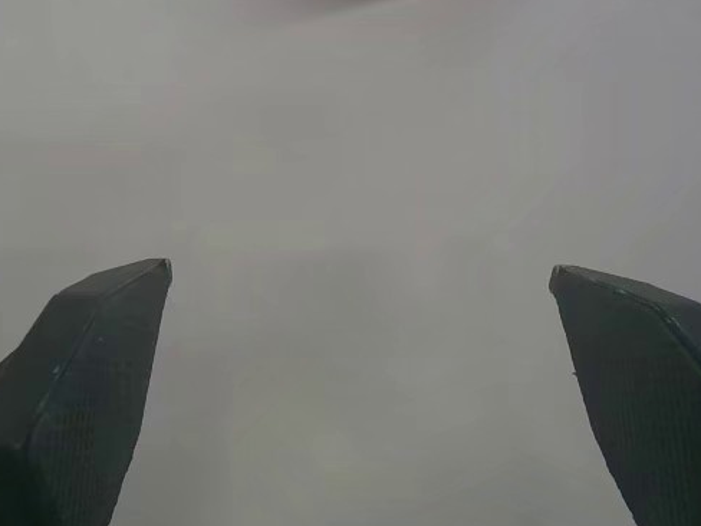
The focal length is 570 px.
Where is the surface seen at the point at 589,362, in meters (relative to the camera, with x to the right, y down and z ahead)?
(0.037, 0.015, 0.089)

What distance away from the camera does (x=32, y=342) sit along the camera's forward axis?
64 millimetres

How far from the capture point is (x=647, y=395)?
0.244 ft

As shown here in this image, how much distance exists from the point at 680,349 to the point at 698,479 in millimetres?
15

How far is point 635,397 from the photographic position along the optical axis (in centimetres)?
7.6

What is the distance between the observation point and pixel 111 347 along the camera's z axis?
0.239 ft

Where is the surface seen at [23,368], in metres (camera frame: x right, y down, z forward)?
(-0.036, 0.012, 0.061)

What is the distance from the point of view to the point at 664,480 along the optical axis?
0.070 m

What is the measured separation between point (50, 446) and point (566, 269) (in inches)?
3.08

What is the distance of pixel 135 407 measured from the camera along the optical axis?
0.080 m

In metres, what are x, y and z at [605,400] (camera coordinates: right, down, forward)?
(0.036, 0.020, 0.083)

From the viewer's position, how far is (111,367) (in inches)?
2.87

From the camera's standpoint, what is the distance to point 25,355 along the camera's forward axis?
0.062 metres

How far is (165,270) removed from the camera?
96 mm
